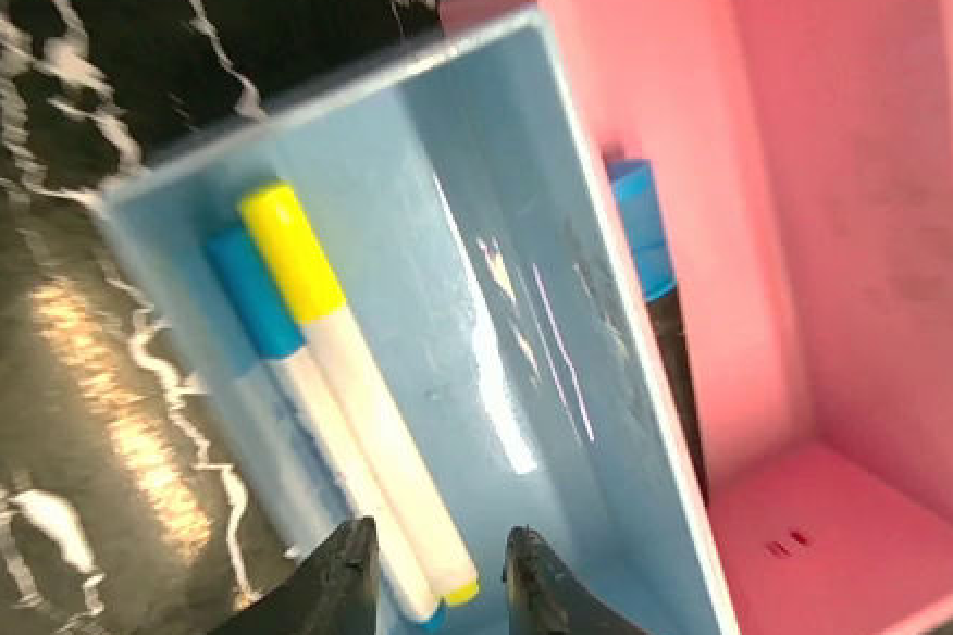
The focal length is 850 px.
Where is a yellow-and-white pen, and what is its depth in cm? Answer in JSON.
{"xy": [273, 214], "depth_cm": 18.4}
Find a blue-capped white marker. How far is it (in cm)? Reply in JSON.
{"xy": [249, 288], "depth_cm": 19.1}
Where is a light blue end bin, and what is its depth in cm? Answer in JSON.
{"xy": [438, 164], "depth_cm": 20.1}
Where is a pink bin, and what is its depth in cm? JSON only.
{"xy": [771, 48], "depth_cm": 20.0}
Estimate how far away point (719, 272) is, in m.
0.232
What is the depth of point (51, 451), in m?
0.207
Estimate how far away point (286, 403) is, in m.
0.206
